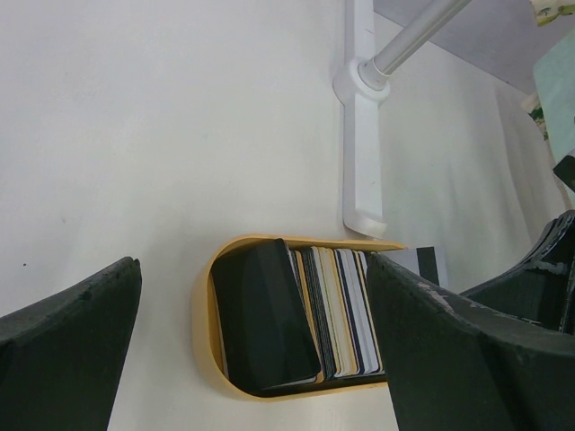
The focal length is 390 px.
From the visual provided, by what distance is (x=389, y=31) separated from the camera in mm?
527

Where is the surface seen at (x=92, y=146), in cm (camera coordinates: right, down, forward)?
(-14.3, -5.0, 27.3)

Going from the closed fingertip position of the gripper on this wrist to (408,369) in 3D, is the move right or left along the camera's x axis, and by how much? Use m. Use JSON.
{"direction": "right", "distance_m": 0.047}

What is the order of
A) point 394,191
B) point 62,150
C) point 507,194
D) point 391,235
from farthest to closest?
point 507,194 → point 394,191 → point 391,235 → point 62,150

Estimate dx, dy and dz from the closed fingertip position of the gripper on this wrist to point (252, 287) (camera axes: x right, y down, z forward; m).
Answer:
(-0.009, 0.028, 0.101)

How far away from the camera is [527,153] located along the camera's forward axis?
557 mm

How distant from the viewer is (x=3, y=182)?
0.235 meters

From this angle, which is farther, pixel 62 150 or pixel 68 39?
pixel 68 39

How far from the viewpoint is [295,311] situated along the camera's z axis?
24.2 cm

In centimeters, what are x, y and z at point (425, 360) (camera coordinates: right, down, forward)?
(3.4, 3.6, 10.0)

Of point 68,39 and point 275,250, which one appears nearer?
point 275,250

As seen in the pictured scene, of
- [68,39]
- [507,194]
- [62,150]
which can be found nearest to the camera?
[62,150]

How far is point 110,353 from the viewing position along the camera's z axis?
0.369 feet

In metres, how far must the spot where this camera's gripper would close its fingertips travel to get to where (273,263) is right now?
0.106

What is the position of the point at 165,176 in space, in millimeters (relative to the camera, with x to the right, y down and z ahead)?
(-94, -30, 291)

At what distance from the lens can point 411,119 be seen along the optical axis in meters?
0.466

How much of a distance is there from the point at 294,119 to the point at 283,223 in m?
0.114

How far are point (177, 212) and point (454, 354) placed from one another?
0.232m

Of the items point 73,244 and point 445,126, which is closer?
point 73,244

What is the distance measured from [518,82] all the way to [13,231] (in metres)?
0.691

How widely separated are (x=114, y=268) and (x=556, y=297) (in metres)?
0.267

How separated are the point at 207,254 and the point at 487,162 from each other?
39.0 cm

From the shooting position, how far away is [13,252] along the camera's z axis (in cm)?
22.2

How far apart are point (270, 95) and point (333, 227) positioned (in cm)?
14.3

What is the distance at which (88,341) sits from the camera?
0.097 meters

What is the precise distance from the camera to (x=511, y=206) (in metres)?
0.485

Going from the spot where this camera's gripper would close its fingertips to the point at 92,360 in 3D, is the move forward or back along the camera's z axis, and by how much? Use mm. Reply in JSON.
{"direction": "back", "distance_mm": 49}
